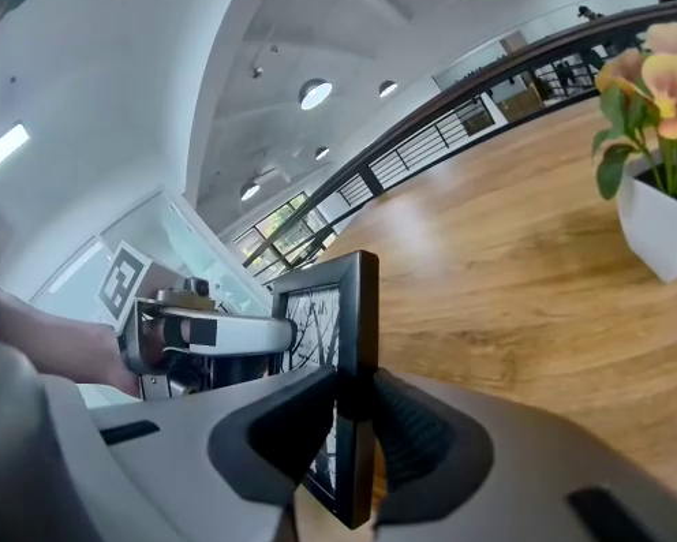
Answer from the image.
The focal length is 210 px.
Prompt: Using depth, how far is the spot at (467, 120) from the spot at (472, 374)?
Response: 579.2 cm

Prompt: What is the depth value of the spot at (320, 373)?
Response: 9.6 cm

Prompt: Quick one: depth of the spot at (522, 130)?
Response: 39.2 cm

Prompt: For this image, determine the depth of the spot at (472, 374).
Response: 11.9 cm

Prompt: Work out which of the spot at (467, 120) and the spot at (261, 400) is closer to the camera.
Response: the spot at (261, 400)

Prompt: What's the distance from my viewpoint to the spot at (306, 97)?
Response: 213.0 cm

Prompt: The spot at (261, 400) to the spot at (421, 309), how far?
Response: 18.0 cm

